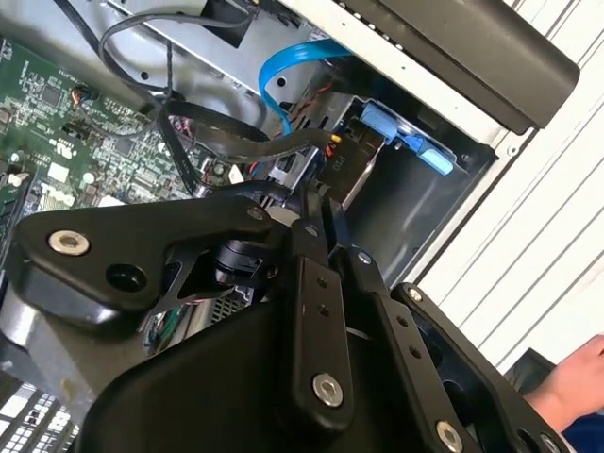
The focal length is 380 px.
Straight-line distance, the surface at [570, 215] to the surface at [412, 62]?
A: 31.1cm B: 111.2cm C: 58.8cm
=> A
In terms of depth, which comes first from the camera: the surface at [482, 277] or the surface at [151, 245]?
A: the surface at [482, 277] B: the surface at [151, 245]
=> B
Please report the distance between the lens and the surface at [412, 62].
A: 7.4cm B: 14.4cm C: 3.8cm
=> B
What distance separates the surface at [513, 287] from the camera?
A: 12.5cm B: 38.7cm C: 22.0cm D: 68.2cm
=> B
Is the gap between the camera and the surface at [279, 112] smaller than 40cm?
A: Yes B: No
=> A
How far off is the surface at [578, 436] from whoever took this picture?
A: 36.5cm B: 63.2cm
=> B
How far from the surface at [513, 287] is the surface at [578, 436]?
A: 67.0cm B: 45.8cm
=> B
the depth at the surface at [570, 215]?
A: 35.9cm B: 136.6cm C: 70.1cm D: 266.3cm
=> A
